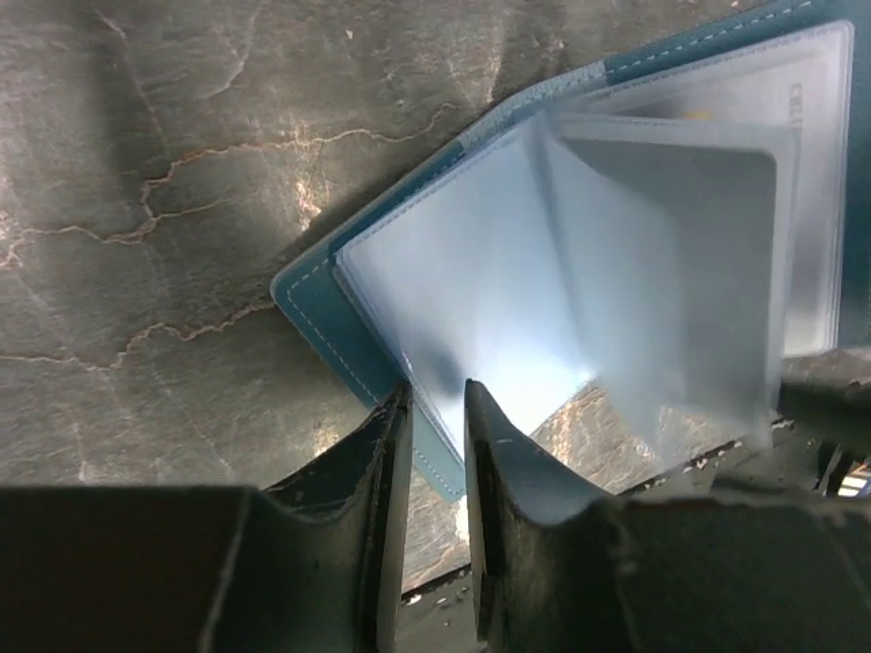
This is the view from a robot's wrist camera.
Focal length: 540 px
The straight-line distance between the gripper tips and the blue card holder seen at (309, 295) is 4.6 cm.
